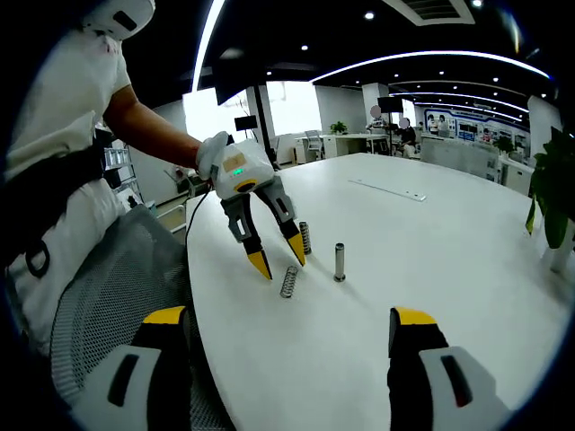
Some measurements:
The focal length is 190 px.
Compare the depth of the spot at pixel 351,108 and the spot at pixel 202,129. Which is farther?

spot at pixel 351,108

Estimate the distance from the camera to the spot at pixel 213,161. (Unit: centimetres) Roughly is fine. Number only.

19

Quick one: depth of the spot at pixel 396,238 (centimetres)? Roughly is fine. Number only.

31

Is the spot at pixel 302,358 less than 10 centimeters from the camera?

no

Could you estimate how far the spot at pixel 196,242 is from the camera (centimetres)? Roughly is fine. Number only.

42

